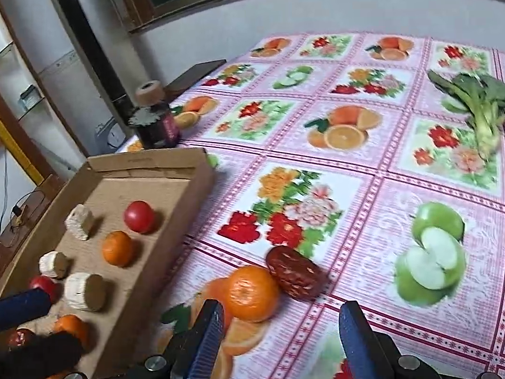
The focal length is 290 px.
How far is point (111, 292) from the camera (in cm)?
22.9
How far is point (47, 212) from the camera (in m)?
0.281
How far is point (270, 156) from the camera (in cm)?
29.6
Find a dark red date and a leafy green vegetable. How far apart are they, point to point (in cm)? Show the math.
Dark red date: pixel (295, 272), depth: about 18.2 cm
Leafy green vegetable: pixel (481, 109), depth: about 23.1 cm
Difference in the image plane: about 25.0 cm
Depth difference = 23.1 - 18.2 = 4.9 cm
Distance = sqrt(difference in the image plane^2 + depth difference^2) = sqrt(25.0^2 + 4.9^2) = 25.5 cm
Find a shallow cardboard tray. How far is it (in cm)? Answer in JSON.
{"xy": [195, 176], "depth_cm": 25.3}
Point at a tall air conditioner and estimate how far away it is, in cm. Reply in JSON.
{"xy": [81, 24], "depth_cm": 108.8}
